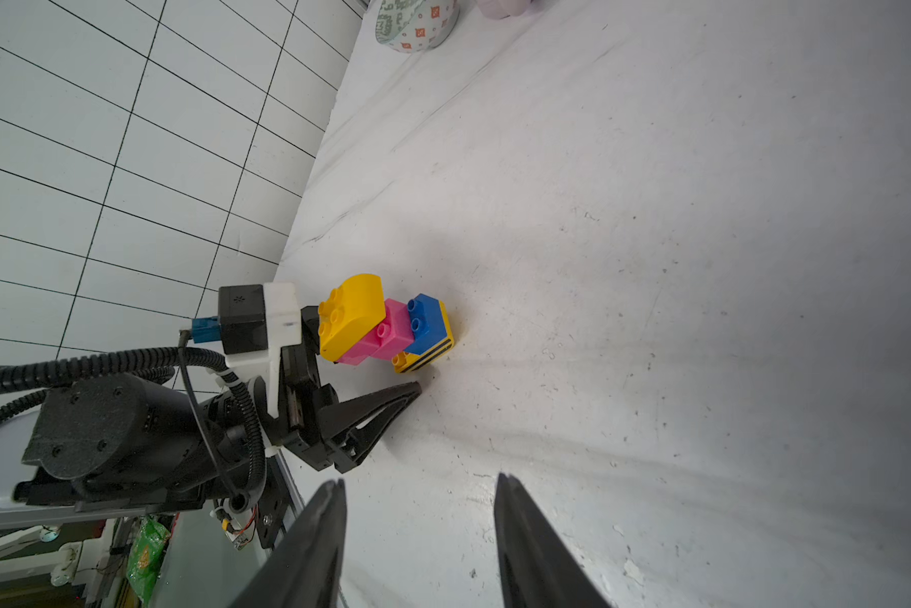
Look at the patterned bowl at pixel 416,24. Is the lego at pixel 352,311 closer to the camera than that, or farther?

Closer

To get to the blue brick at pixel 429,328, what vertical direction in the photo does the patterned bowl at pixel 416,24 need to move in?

Down

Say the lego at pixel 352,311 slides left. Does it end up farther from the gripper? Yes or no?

Yes

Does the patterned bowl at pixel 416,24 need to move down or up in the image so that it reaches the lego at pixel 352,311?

Down

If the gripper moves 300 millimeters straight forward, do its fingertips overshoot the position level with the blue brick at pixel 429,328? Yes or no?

Yes

